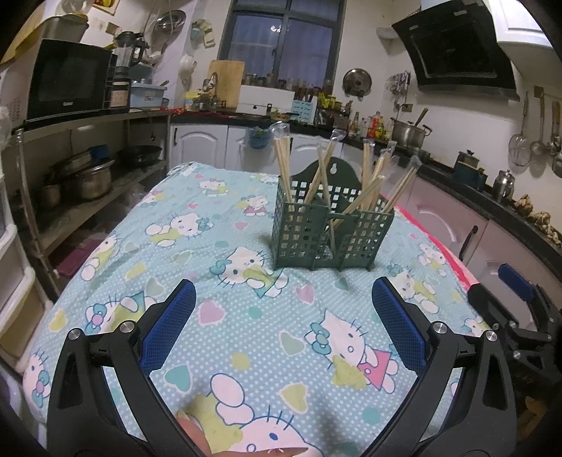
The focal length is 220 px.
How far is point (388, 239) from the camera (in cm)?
45.1
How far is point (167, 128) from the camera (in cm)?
123.7
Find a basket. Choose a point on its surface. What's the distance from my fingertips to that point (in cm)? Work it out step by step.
Where the fingertips would meet: at (280, 280), depth ≈ 13.1 cm
Basket: at (301, 235), depth ≈ 30.0 cm
Forward = object depth − fingertip depth = 30.0 − 13.1 = 16.9 cm
Right of the fingertips ≈ 2.9 cm
Down from the fingertips ≈ -1.8 cm
Total distance = √(forward² + right² + down²) = √(16.9² + 2.9² + (-1.8)²) = 17.2 cm
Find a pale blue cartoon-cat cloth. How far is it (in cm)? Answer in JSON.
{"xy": [285, 357], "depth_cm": 18.9}
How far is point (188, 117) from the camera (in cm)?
126.1
